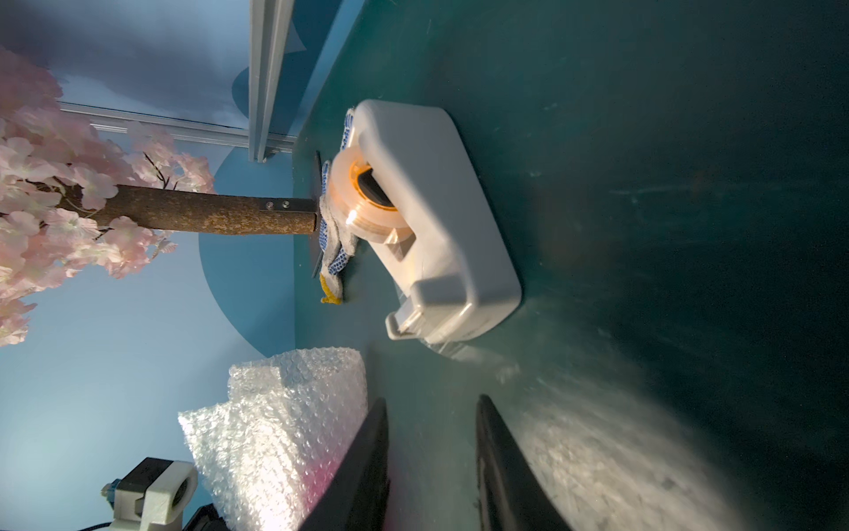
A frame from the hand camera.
Need depth of the white tape dispenser at [437, 220] from the camera. Give it in mm. Digits only.
Answer:
123
From the wrist cam's point of view, where is the white tape dispenser at [437, 220] relative to the gripper's aim, horizontally and vertically in mm? Digits only. Use signs: + is right and up.
Answer:
5, 45
